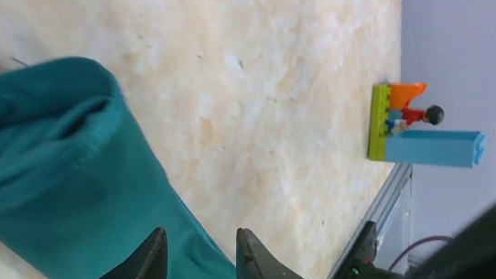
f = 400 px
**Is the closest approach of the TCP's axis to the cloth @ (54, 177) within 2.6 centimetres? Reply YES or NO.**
NO

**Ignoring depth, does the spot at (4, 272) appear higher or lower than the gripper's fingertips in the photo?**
lower

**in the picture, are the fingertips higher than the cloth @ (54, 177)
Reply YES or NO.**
NO

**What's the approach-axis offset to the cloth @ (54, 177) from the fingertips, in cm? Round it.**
2 centimetres

